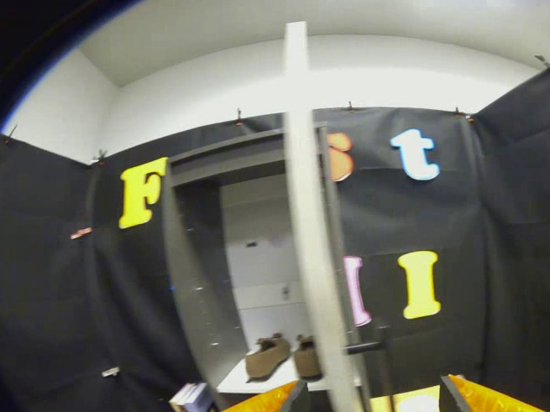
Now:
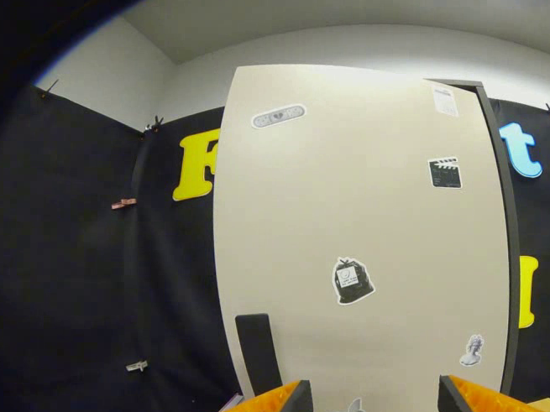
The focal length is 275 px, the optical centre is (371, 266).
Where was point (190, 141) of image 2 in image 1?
[130, 174]
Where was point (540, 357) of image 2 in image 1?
[455, 342]
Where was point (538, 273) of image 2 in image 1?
[438, 266]
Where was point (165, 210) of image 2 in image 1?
[114, 236]
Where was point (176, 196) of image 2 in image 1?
[122, 224]
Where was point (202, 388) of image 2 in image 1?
[166, 386]
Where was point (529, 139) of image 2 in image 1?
[428, 143]
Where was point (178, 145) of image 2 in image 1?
[120, 178]
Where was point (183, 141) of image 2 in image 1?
[124, 174]
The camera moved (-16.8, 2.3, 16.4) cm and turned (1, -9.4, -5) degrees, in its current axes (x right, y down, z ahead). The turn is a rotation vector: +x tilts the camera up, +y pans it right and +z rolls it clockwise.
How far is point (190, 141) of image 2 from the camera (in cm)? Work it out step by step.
Match in image 1: (130, 174)
Lens distortion: too large to triangulate
Depth by eye ~ 82.9 cm
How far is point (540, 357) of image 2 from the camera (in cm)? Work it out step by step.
Match in image 1: (455, 342)
Lens distortion: too large to triangulate
Depth by eye ~ 94.3 cm
